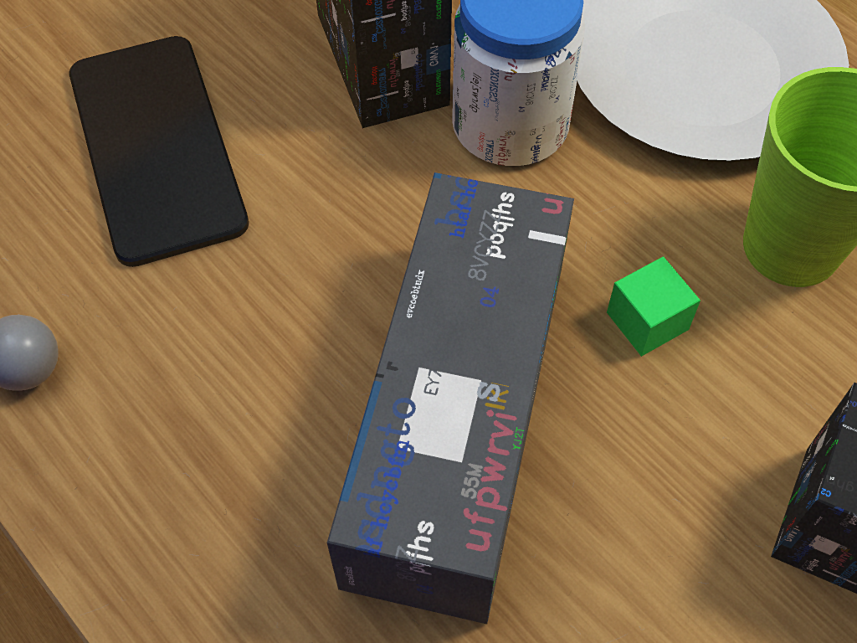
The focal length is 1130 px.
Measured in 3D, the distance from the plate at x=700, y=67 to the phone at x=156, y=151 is 340 mm.
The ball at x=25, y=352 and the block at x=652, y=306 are 323 mm apart.
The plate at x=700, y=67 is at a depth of 711 mm.
